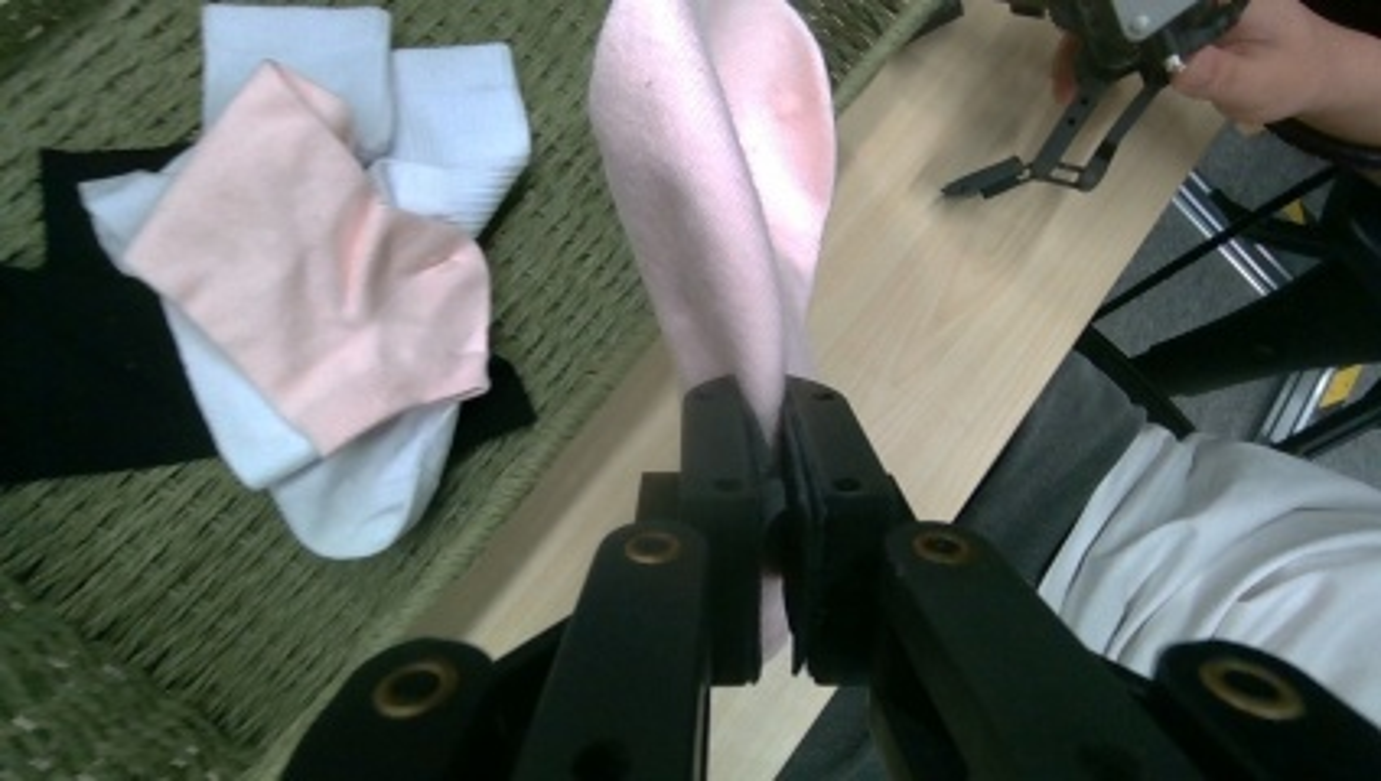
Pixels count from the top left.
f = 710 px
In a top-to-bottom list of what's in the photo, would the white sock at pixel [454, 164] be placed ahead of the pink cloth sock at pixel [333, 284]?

Yes.

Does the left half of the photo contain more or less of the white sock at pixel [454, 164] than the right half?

More.

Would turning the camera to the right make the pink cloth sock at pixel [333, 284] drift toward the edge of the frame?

Yes.

